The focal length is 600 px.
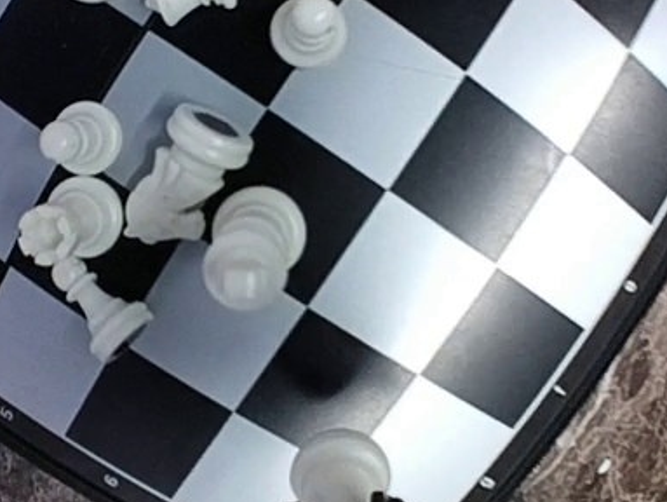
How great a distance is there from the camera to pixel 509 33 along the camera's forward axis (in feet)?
0.412

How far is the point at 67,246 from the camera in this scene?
0.100 m

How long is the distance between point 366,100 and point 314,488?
0.080 m

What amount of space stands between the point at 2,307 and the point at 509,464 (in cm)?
13.4

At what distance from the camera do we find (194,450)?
0.139 meters

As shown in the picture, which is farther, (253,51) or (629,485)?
(629,485)

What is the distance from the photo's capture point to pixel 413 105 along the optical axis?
127 mm

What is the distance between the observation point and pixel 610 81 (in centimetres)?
13.0

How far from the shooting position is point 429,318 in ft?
0.449

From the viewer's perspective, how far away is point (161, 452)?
0.138m

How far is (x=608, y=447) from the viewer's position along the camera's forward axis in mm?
170

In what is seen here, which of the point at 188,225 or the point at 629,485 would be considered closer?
the point at 188,225

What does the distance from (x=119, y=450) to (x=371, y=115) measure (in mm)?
101

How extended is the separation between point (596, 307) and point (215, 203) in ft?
0.315

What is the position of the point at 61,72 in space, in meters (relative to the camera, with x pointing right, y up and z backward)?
(-0.060, 0.039, -0.118)

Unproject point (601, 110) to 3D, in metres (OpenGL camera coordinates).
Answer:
(0.065, 0.033, -0.131)

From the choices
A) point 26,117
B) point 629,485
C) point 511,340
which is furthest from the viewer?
point 629,485

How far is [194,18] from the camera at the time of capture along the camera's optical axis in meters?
0.119

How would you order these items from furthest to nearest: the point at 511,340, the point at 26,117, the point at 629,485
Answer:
the point at 629,485 > the point at 511,340 > the point at 26,117

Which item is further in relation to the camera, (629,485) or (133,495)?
(629,485)

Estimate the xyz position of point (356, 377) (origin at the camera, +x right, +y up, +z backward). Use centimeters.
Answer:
(0.5, -3.0, -13.8)

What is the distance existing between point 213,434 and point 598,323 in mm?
99
